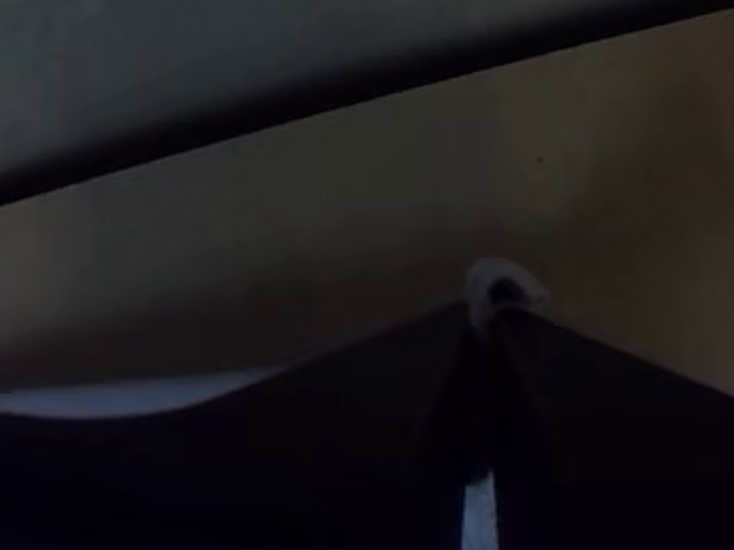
Operator: Quick one: point (216, 244) nearer the lens than point (28, 28)?
Robot: no
Operator: Based on this photo, what's the distance between point (470, 60) and point (28, 28)? (in metres) Reply in plain English.
Robot: Close to 0.100 m.
Operator: Point (235, 235) — depth? (in metres) Reply in plain English.
Robot: That's 0.152 m.
Operator: How far away does point (546, 172) sit from the point where this was shot? (in metres) Reply in plain English.
Robot: It's 0.138 m away.
Operator: As seen in the photo, which lies farther from the camera: point (718, 290) or point (470, 60)? Reply in plain English.
Robot: Point (470, 60), by depth.
Operator: How far does the camera sit from point (187, 326)? (in metres) Reply in plain English.
Robot: Roughly 0.151 m.
Operator: Give the 3D distance separating point (546, 172) and point (216, 244). (in metres) Reply in plain English.
Robot: It's about 0.070 m.
